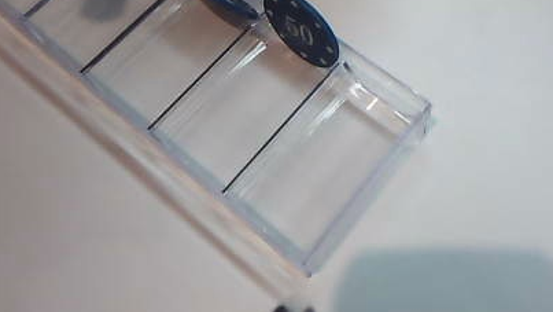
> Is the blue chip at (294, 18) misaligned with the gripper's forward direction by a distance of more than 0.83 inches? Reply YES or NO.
YES.
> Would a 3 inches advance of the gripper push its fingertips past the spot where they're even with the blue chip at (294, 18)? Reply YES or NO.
NO.
